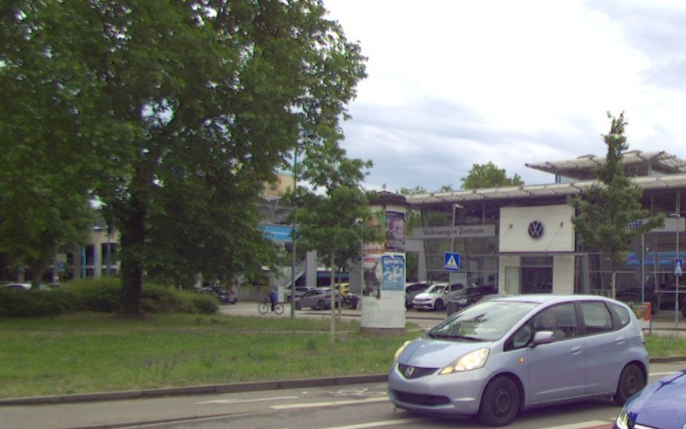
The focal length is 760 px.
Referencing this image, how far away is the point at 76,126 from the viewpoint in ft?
83.8

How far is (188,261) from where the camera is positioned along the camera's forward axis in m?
29.8

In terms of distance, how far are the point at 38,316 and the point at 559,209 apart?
28.4 metres

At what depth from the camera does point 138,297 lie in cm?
3073

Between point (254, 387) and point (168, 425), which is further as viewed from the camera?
point (254, 387)

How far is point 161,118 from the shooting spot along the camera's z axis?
26426 millimetres

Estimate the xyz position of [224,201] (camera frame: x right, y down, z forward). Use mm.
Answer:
(-4552, -431, 31547)

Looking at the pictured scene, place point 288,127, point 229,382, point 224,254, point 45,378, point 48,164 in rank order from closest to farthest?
point 229,382
point 45,378
point 48,164
point 288,127
point 224,254

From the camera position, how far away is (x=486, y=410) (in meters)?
8.19

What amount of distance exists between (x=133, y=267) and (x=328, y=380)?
1964cm

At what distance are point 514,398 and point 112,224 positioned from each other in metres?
23.0

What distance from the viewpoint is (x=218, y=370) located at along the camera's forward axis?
42.1ft

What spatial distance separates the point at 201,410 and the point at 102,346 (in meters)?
10.7

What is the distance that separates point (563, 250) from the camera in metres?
44.3

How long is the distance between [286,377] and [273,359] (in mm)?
3317

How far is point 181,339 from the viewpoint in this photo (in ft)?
69.9

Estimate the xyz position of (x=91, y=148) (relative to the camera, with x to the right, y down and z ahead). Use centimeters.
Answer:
(-700, -172, 2348)

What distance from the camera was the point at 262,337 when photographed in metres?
22.7

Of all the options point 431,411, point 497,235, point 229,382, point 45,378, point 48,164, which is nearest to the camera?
point 431,411

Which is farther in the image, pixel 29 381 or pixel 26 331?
pixel 26 331

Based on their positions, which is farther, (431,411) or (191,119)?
(191,119)

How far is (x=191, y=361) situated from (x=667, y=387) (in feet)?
39.7

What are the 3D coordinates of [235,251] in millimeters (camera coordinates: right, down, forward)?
(-3792, 1351, 28906)
